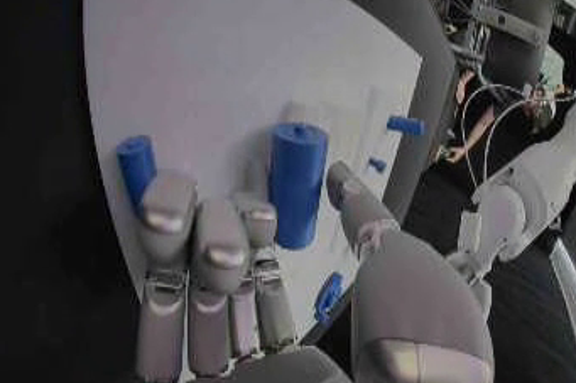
Grasp planning: width of the blue cylinder at pixel <298, 151>? I need it in centimeters. Answer in JSON.

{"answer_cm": 3}

Report the depth value at the blue cylinder at pixel <298, 151>. I need it in centimeters. Answer in JSON.

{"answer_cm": 13}

